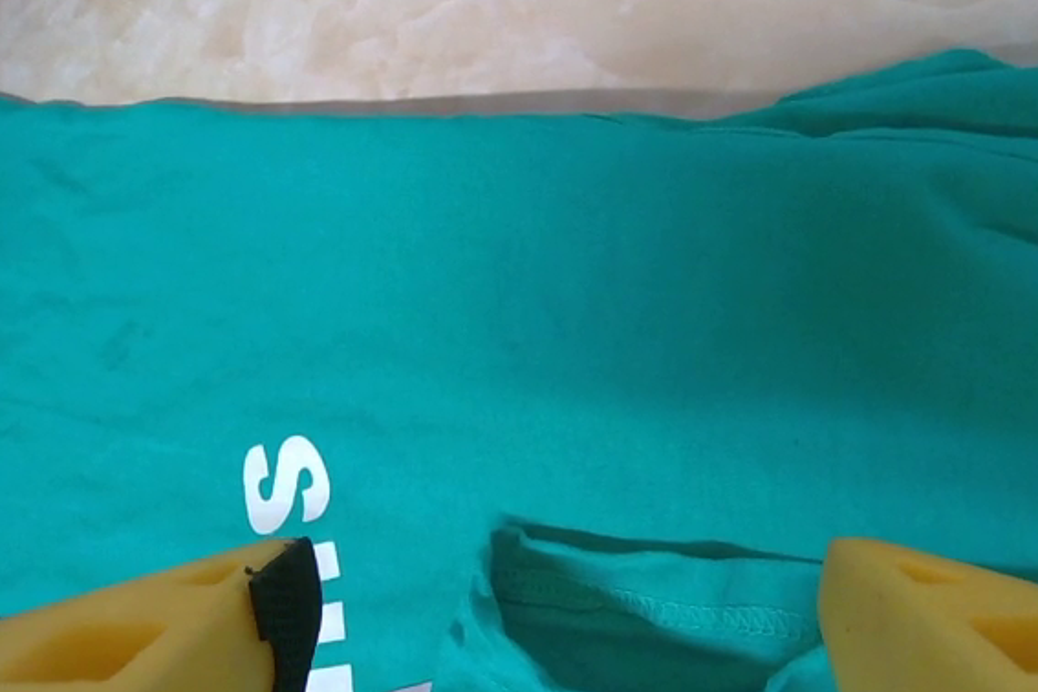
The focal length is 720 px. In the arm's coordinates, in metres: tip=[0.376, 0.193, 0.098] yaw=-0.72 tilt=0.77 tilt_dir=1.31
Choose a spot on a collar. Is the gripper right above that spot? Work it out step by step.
Collar: pixel (637, 610)
Spot straight below the gripper: (705, 527)
Offset right in the picture ≈ -0.017 m
Offset up in the picture ≈ -0.020 m
Picture right, in the arm's axes = (cos(yaw), sin(yaw)) = (cos(-0.72), sin(-0.72)) = (0.752, -0.659)
Picture up, in the arm's axes = (-sin(yaw), cos(yaw)) = (0.659, 0.752)
Move = offset right × picture right + offset up × picture up = -0.017 × (0.752, -0.659) + (-0.020) × (0.659, 0.752) = (-0.026, -0.004) m
Target = tip + move = (0.376, 0.193) + (-0.026, -0.004) = (0.350, 0.189) m
Distance to move = √((-0.026)² + (-0.004)²) = 0.026 m
Lined up (within 0.02 m)? 0.026 ≥ 0.02, so no
